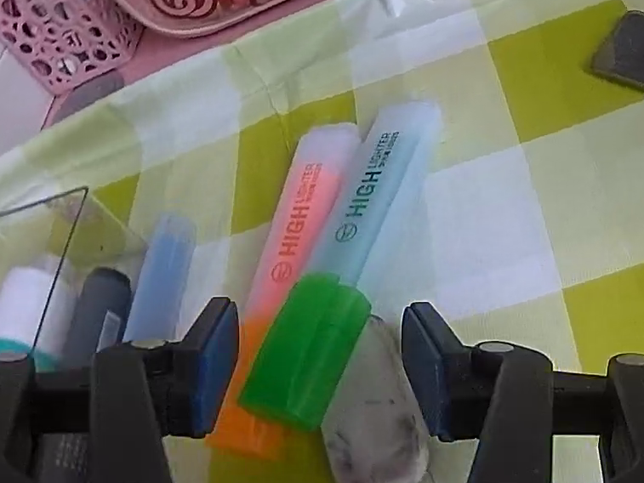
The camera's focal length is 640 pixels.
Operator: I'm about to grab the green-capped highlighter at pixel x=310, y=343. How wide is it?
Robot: 2.3cm
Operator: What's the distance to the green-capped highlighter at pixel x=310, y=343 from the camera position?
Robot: 16.4cm
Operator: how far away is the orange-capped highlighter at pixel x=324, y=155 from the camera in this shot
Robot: 21.7cm
